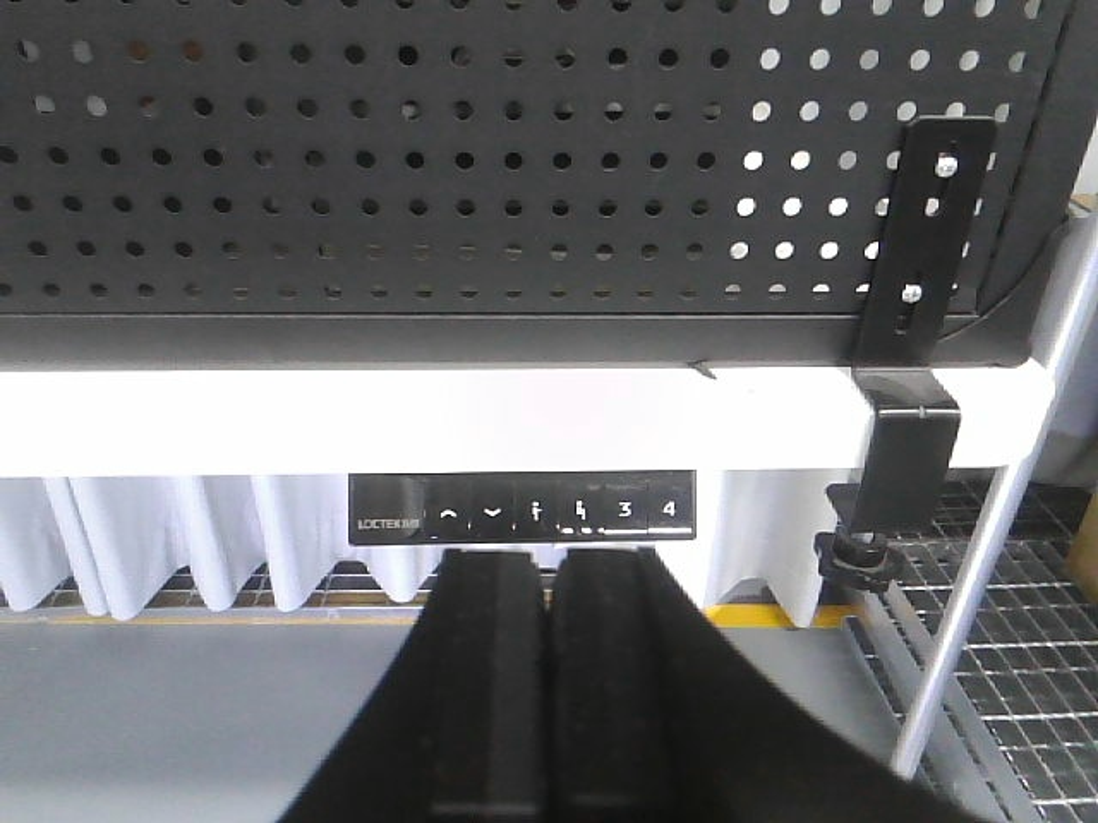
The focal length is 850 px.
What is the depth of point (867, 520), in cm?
32.8
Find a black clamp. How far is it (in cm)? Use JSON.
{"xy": [947, 150], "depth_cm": 28.8}
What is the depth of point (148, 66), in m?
0.273
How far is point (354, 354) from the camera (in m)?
0.325
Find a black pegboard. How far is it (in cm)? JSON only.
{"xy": [512, 158], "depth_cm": 29.4}
